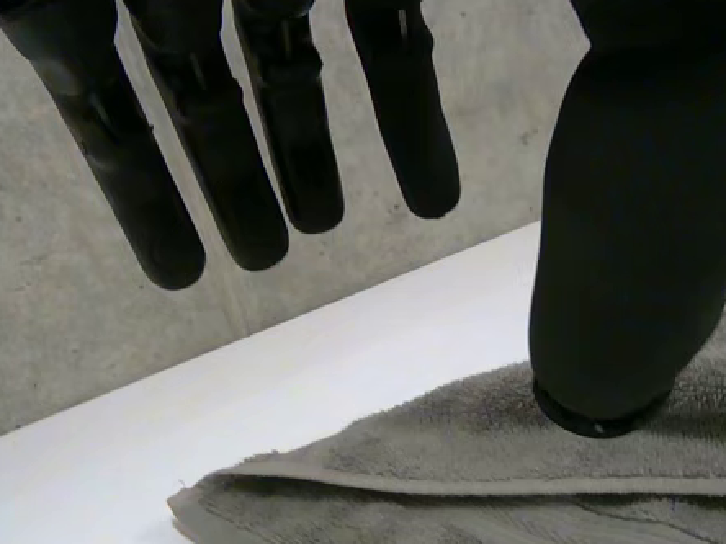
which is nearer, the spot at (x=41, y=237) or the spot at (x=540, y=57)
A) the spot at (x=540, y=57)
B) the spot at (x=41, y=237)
B)
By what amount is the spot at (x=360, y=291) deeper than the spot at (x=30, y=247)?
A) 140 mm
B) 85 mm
A)
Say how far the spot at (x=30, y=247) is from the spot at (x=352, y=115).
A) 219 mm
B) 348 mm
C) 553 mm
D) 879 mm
B)
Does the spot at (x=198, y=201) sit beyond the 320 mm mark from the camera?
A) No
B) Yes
B)
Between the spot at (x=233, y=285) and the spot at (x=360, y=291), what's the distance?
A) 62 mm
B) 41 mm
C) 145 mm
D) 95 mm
C)
